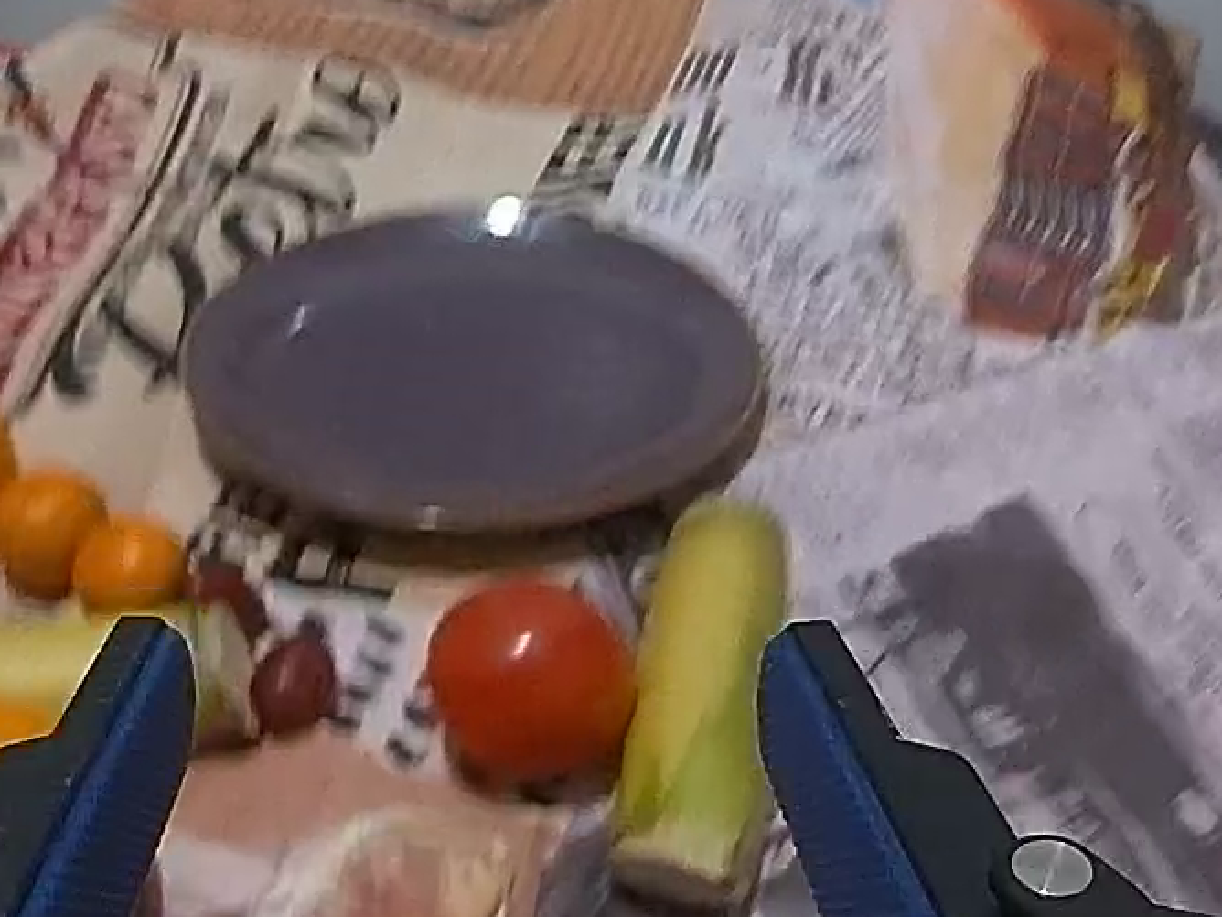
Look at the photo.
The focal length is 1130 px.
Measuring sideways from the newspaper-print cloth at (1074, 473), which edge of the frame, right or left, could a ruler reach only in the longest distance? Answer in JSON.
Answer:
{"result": "left"}
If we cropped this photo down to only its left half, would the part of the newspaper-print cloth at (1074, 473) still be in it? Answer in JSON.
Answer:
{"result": "no"}
